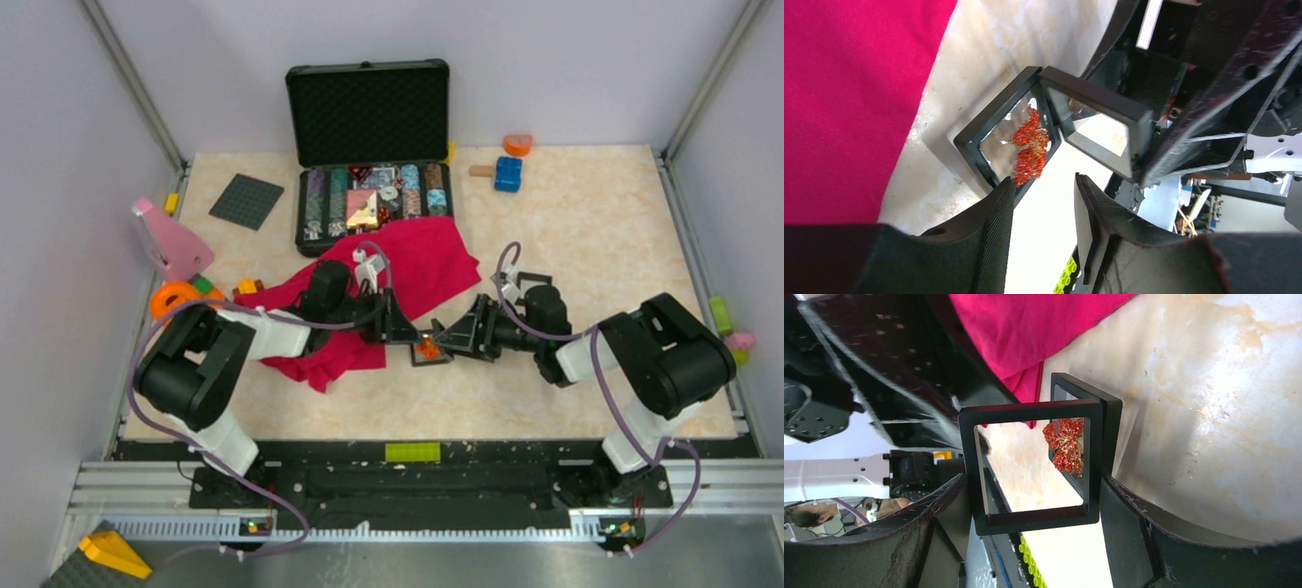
(1) How far across, left or right, is the open black case at (x=970, y=147) from the jaws (mm)? No need to be exact. Answer in JSON. Use signs: + is right.
Solution: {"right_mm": -38}
(2) how much left or right till im lined up with the brooch at (x=1030, y=147)
(in mm) No need to be exact. Answer in JSON. Positive means right.
Solution: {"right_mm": -11}
(3) Moving forward 39 mm along where it's aimed, does the hand stay short of the brooch at (x=1030, y=147)? Answer in JSON.
Solution: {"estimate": false}
(4) how far sideways is the cloth at (x=845, y=92) from the tool tip
(in mm) No need to be exact. Answer in JSON. Use signs: + is right.
Solution: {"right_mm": -75}
